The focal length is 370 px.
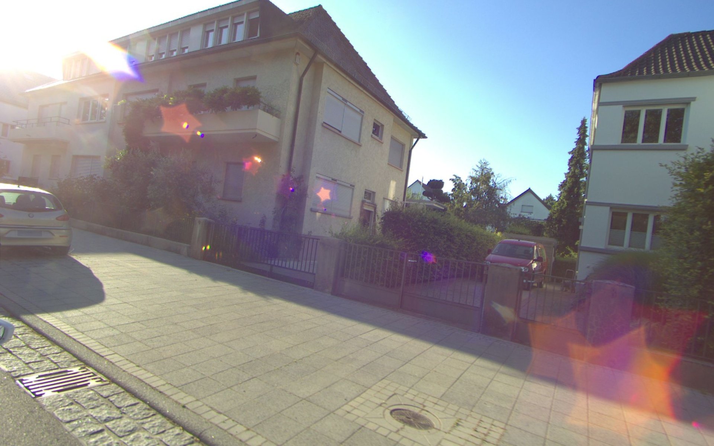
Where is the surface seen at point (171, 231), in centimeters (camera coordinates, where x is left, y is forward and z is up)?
(566, 1112, 5)

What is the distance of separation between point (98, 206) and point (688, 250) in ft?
55.0

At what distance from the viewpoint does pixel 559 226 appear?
37069mm

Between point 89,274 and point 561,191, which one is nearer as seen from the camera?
point 89,274

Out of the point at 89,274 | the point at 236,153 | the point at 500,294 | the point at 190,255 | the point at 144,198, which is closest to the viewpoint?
the point at 500,294

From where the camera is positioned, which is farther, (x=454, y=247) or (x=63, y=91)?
(x=63, y=91)

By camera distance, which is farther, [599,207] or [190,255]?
[599,207]

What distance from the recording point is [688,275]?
15.8 ft

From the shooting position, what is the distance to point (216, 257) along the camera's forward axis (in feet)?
33.8

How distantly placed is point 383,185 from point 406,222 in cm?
850

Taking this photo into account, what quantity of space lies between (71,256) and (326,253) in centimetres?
571

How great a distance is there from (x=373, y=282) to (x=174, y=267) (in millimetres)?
4557

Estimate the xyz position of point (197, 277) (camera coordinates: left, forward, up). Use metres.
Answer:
(3.31, 7.53, -0.87)

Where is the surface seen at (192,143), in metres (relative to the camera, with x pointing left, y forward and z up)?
(6.87, 15.16, 3.56)

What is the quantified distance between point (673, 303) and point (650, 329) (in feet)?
2.30

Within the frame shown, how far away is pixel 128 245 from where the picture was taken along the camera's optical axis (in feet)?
35.9

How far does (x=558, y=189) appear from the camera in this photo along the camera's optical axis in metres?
38.2

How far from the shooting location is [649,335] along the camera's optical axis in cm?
536

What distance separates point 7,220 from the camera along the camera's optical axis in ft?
22.8

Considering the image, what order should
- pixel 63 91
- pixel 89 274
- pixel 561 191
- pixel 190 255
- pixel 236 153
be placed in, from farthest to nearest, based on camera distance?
1. pixel 561 191
2. pixel 63 91
3. pixel 236 153
4. pixel 190 255
5. pixel 89 274

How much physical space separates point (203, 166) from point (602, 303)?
46.2 feet

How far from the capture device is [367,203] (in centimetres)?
1699

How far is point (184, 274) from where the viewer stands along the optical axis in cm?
768
